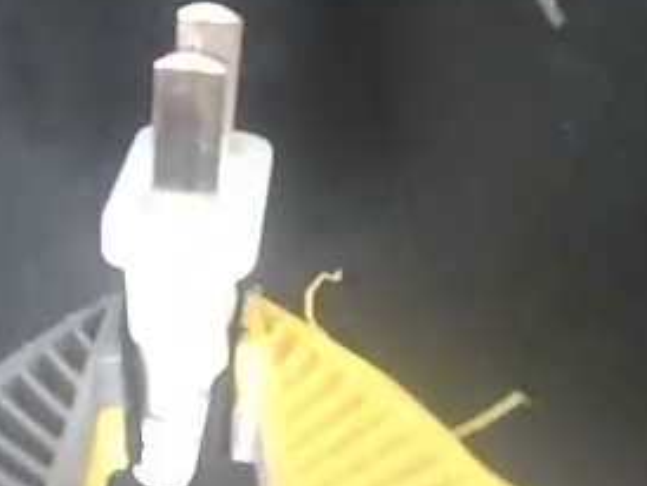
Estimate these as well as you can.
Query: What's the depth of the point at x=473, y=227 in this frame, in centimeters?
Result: 13.9
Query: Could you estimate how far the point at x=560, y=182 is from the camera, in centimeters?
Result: 13.7
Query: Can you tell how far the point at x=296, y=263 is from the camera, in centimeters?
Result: 14.0
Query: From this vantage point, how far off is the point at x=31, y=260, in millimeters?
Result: 137
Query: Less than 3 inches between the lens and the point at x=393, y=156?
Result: no
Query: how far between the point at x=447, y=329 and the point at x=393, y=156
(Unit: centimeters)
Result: 2.7
